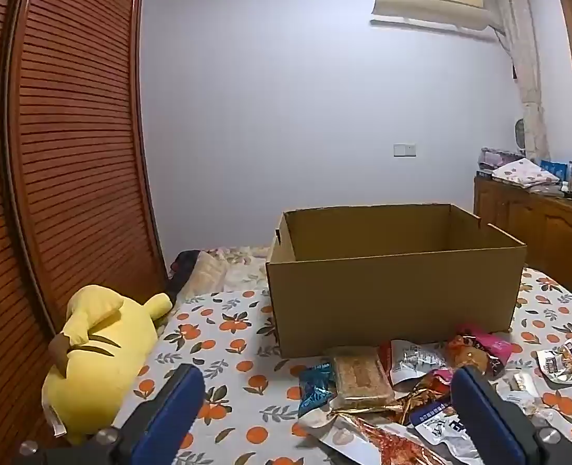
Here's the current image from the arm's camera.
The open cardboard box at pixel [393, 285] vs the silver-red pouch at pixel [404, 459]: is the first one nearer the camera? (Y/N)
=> N.
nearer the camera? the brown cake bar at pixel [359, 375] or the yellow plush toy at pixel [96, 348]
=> The brown cake bar.
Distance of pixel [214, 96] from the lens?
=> Approximately 205.4cm.
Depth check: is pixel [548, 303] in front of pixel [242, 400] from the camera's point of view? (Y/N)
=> N.
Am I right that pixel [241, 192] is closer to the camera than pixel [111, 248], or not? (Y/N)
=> N.
